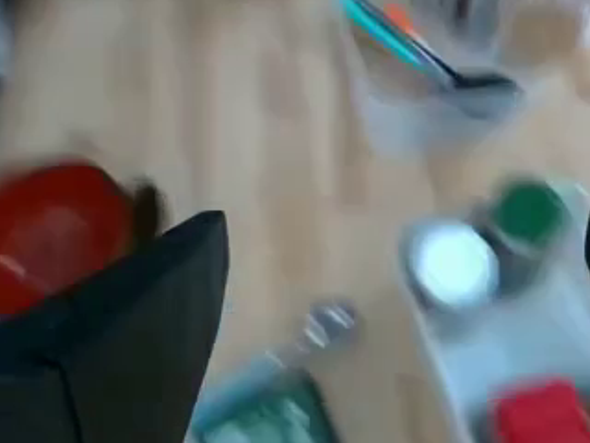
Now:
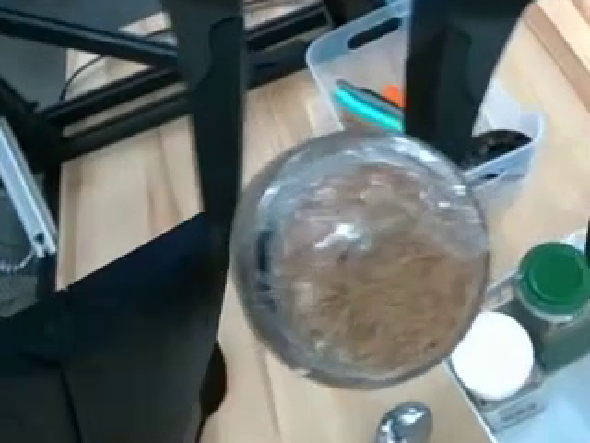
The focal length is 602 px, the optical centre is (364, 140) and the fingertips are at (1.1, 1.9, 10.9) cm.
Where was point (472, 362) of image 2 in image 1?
[435, 264]
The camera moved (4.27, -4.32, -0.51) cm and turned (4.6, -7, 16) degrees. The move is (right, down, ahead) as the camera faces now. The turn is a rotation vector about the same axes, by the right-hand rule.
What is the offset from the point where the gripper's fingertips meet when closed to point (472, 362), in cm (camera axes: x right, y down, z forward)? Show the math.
In image 1: (435, 264)
Lens distortion: small
With the camera's turn undone = (435, 264) rotated by (-4.6, 7, -16) degrees = (552, 282)
Shift in x = 552 - 472 = 80 px
Pixels from centre = 552 - 364 = 188 px
Depth = (focal length · move right - pixels from centre · move ahead) / shift = (602 · 4.27 - 188 · (-0.51)) / 80 = (2570.54 - (-95.88)) / 80 = 2666.42 / 80 = 33.3 cm
Right of the camera = (x - centre x) · depth / focal length = (472 - 364) · 33.3 / 602 = 6.0 cm
Down from the camera = (y - centre y) · depth / focal length = (362 - 140) · 33.3 / 602 = 12.3 cm
From the fingertips = (right, down, depth) - fingertips = (6.0, 12.3, 33.3) - (1.1, 1.9, 10.9) = (4.9, 10.4, 22.4) cm
Would the fingertips close on that exact spot? no
